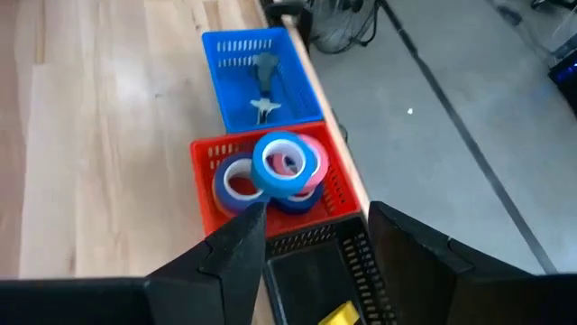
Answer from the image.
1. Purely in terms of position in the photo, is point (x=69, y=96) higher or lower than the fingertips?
Higher.
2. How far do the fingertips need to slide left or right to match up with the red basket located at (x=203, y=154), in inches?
Left 4 in.
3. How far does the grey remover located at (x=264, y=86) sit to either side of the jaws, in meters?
Left 0.05 m.
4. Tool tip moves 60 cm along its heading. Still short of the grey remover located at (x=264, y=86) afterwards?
No.
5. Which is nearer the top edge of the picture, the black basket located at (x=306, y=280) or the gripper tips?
The gripper tips.
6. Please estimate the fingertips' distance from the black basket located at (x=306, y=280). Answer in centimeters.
22 cm.
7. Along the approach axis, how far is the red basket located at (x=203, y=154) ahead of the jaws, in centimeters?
19 cm.
